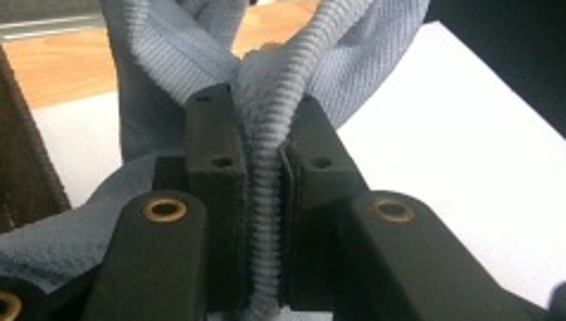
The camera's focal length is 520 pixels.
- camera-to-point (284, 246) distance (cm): 8.9
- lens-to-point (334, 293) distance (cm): 8.6
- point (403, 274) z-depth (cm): 6.5
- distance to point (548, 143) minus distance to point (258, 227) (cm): 52.0
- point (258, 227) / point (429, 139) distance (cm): 47.4
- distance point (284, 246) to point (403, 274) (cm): 2.8
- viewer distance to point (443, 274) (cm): 6.6
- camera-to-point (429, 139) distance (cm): 54.1
